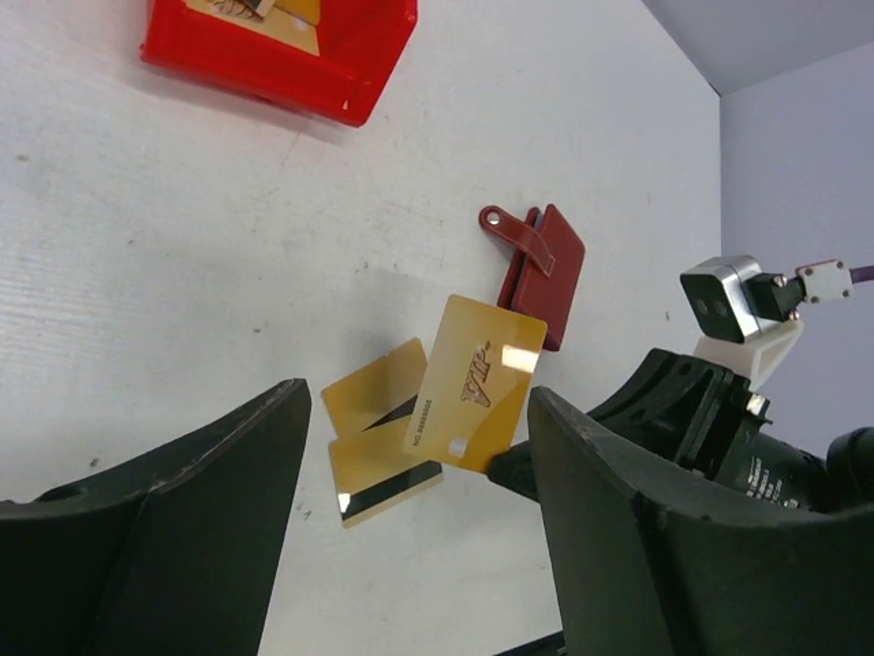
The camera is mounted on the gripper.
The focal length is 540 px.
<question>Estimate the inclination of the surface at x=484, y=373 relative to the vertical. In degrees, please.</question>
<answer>About 49°</answer>
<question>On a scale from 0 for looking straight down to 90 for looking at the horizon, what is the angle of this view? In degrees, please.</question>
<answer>About 44°</answer>
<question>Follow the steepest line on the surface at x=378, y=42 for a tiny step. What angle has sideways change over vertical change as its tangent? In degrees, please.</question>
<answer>About 6°</answer>
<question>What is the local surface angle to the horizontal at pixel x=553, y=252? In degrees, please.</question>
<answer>About 8°</answer>
